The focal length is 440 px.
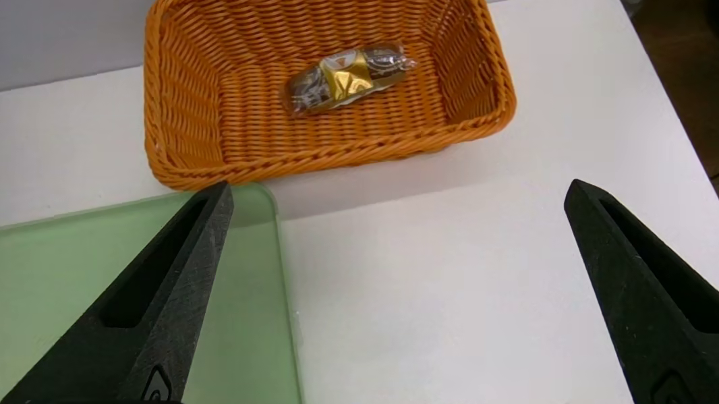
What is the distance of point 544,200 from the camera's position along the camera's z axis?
414 mm

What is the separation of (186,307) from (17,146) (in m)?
0.494

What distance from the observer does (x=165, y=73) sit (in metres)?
0.383

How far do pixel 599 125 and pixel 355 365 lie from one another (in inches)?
13.25

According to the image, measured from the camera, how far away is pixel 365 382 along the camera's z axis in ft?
1.182

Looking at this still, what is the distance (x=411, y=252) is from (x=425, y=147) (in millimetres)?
105

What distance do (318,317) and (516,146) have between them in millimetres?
254

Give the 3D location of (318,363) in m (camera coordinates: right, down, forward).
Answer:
(-0.035, 0.137, 0.367)

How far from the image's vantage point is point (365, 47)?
1.391 ft

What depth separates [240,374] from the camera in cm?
36.4

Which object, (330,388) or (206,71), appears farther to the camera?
(206,71)

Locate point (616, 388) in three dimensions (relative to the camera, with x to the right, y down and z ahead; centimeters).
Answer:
(21.0, 15.3, 35.1)

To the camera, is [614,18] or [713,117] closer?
[614,18]

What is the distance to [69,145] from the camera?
45.1 cm

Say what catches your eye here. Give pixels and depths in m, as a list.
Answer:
- wrapped snack [347,78]: 0.424 m

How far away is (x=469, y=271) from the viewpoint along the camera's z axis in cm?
39.1

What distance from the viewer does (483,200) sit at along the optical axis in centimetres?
41.6

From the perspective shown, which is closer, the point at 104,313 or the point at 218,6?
the point at 104,313
